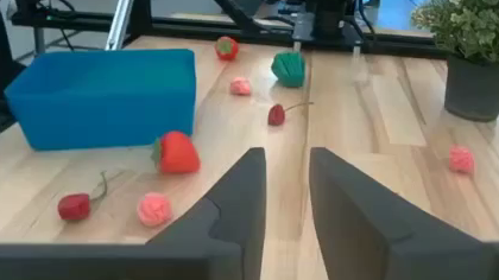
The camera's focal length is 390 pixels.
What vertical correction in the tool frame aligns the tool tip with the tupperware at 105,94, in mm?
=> It's 72 mm down.
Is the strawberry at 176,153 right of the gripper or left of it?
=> Left, no doubt.
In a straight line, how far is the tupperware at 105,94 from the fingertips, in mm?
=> That's about 297 mm.
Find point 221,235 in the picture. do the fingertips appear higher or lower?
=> The fingertips are higher in the picture.
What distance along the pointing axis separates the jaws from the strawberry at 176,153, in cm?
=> 21.8 cm or so.
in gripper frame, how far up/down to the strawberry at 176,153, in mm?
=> Go 121 mm down.
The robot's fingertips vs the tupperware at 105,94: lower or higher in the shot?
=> The robot's fingertips are lower in the shot.
